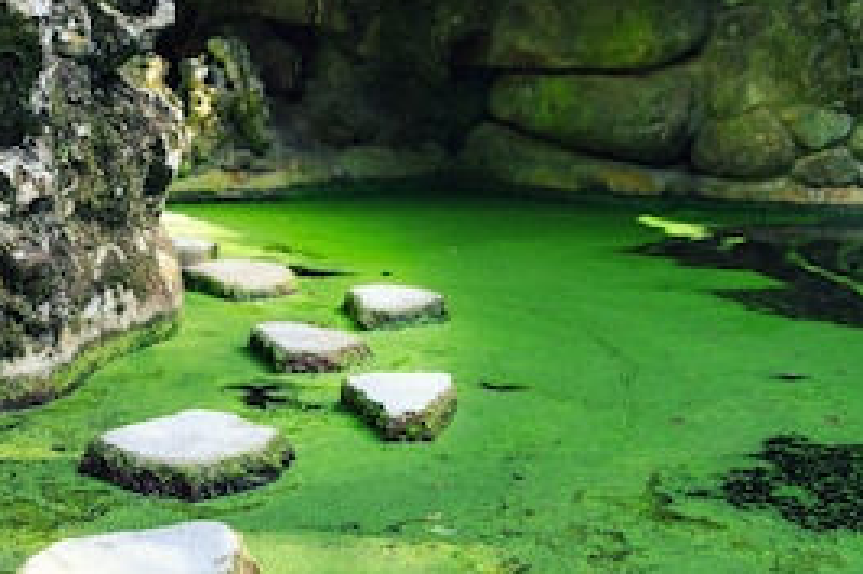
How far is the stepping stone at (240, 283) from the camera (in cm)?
363.2
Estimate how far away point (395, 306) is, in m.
3.305
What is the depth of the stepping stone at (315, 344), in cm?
285.7
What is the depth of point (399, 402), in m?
2.420
